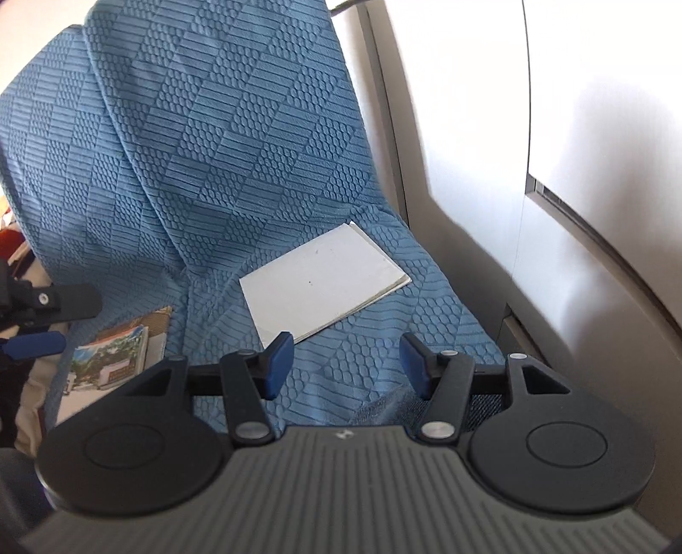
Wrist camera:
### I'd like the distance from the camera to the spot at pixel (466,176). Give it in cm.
42.1 cm

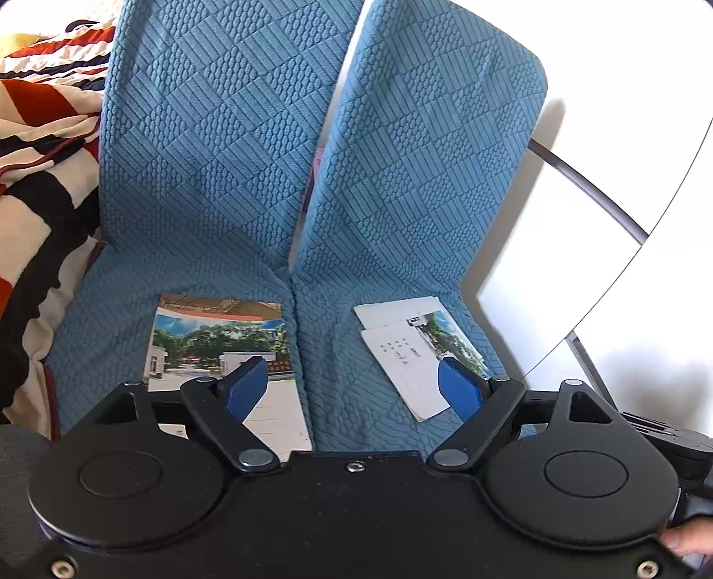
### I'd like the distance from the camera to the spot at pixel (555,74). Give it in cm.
53.3 cm

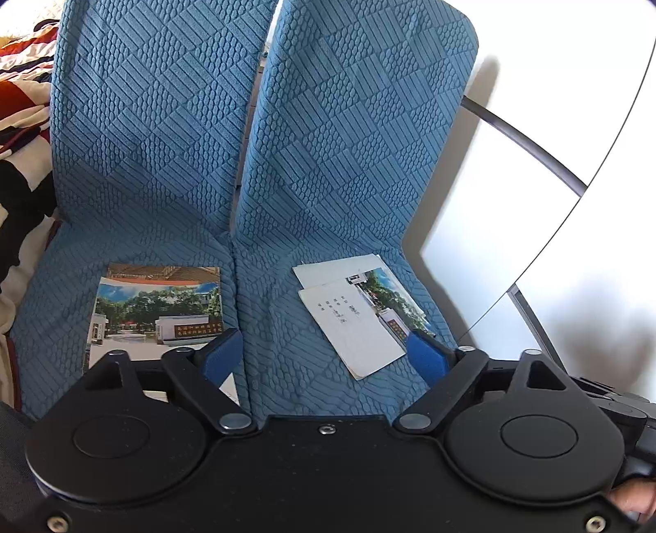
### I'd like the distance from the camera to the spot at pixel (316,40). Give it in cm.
37.0 cm

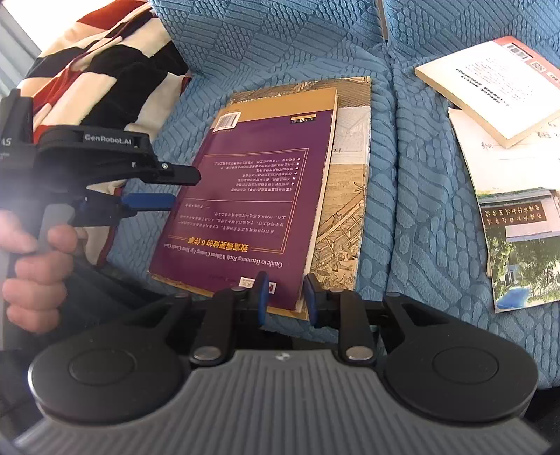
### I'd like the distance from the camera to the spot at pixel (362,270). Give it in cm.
16.5 cm

